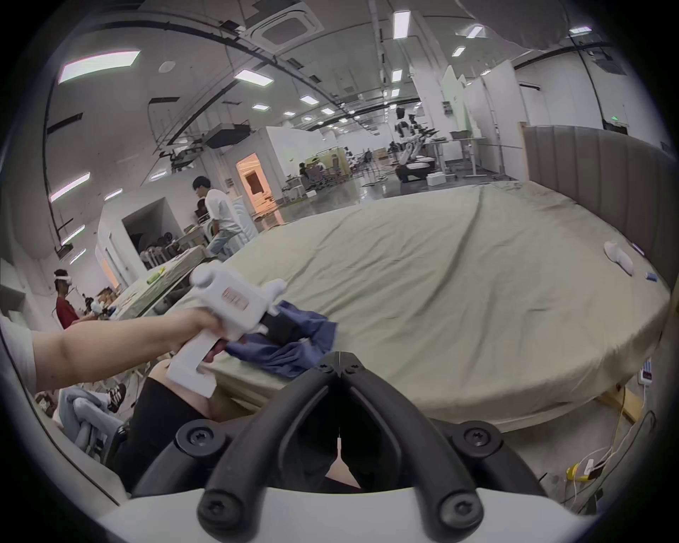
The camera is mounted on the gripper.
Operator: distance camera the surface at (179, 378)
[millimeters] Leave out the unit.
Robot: 206
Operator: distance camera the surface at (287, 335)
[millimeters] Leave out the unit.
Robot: 325
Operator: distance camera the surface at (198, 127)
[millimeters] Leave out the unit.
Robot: 5084
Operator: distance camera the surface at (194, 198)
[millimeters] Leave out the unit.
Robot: 6129
